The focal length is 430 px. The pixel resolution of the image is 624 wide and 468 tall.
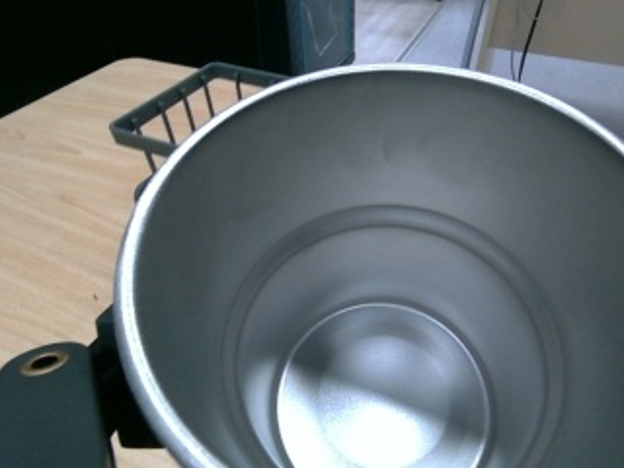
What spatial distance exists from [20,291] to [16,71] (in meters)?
1.08

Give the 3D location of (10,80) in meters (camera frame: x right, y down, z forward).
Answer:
(-0.741, -0.380, 1.110)

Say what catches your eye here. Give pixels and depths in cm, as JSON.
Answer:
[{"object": "cup", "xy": [394, 322], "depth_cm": 11.5}, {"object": "basket", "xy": [184, 92], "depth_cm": 26.2}]

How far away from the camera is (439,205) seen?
0.09 m

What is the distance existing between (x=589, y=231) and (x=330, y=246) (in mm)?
54

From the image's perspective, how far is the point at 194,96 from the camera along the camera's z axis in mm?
482

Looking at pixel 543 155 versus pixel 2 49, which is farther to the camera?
pixel 2 49

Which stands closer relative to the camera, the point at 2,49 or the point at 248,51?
the point at 2,49

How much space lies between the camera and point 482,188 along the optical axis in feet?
0.28

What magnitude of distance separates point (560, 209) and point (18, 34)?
135.7 centimetres

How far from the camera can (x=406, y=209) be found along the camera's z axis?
97 millimetres

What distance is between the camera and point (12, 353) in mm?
256

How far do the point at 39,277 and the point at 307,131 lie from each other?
28.1 cm

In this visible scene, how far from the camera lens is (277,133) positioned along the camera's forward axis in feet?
0.27

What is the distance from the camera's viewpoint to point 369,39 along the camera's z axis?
2383 mm

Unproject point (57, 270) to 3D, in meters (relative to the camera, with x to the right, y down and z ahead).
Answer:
(-0.171, 0.024, 0.301)

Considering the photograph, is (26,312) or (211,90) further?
(211,90)

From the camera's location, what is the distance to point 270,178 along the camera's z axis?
86 mm
